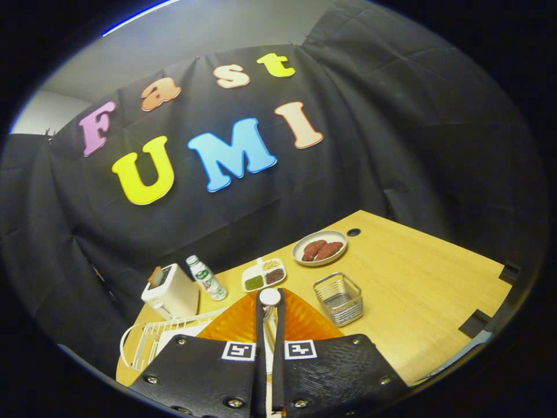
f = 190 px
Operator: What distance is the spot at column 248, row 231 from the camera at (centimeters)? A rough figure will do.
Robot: 87 cm
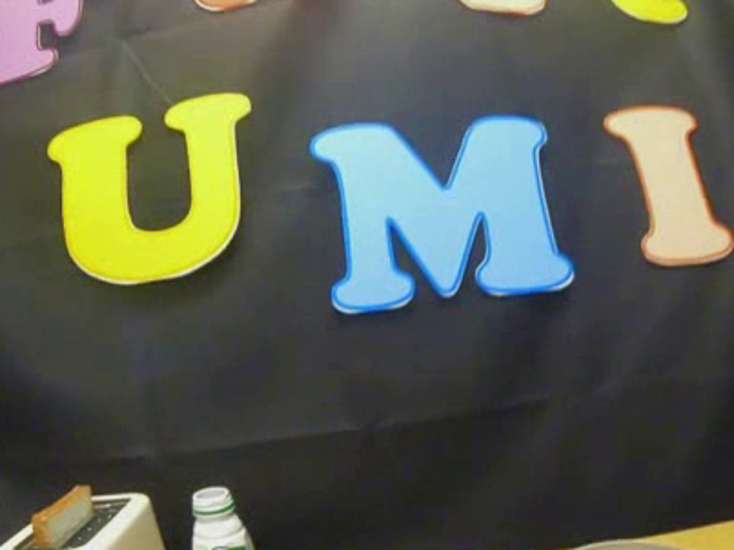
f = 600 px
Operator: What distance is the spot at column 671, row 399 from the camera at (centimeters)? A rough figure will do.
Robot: 79 cm
